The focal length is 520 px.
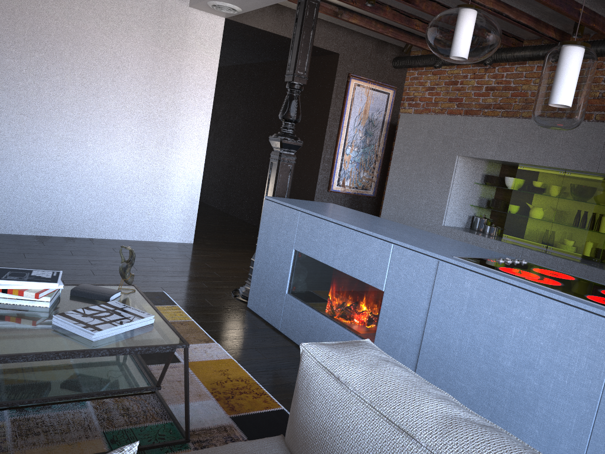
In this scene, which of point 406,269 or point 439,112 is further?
point 439,112

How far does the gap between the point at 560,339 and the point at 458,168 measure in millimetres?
3601

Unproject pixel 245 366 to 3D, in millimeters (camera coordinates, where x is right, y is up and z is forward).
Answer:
(-311, -740, 2854)

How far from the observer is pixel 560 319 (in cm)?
187

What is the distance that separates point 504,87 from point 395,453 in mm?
5322

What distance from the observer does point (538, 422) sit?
192 cm

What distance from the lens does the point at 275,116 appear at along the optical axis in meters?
7.50

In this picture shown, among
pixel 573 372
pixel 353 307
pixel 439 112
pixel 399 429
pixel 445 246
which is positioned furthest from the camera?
pixel 439 112

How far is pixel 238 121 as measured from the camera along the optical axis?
8484mm

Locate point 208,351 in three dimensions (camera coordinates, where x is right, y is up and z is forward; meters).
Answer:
(-0.53, -0.68, 2.94)

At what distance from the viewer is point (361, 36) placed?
640 centimetres

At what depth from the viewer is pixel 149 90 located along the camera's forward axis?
205 inches

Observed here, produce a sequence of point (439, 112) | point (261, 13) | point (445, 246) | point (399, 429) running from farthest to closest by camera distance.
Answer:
point (439, 112), point (261, 13), point (445, 246), point (399, 429)

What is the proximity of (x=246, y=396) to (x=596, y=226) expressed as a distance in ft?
11.2

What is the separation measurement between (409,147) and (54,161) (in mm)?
3621

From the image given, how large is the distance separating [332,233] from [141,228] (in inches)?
120

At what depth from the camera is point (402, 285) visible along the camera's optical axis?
254cm

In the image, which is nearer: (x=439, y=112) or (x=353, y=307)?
(x=353, y=307)

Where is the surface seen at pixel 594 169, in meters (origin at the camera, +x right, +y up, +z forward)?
(2.28, 0.48, 4.09)

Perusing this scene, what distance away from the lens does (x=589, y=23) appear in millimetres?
4320

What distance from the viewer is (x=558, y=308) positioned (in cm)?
188

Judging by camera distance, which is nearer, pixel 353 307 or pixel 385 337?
pixel 385 337

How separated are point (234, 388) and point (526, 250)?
307cm
